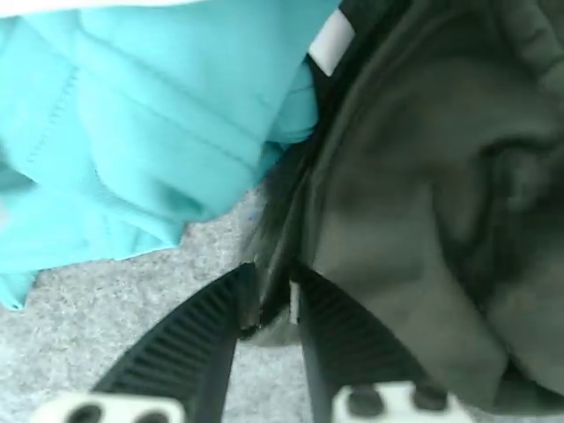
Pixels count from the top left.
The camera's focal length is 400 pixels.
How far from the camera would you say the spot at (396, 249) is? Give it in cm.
The camera is 15 cm from the spot at (396, 249).
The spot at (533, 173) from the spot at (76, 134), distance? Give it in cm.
It comes to 15 cm.
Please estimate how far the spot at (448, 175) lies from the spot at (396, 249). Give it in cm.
Straight line: 3 cm.
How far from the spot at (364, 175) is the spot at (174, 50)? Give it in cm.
It comes to 8 cm.
